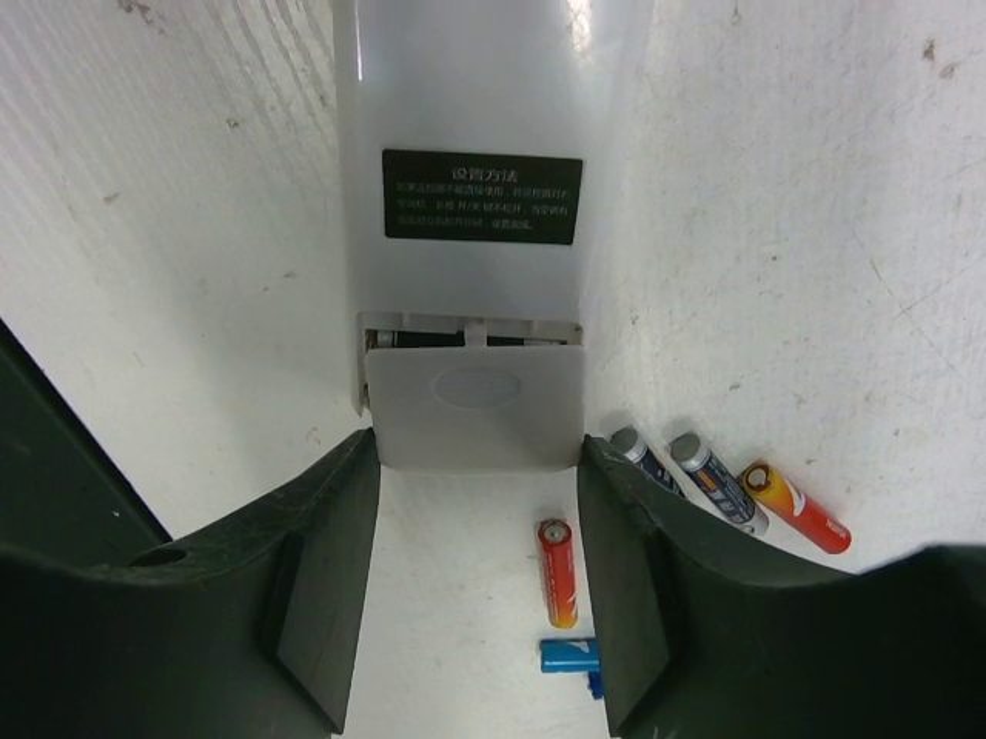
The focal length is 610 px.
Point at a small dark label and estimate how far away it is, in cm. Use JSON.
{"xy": [442, 196], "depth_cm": 11.3}
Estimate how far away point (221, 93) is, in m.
0.119
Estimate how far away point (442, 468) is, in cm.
13.8
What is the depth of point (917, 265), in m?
0.144
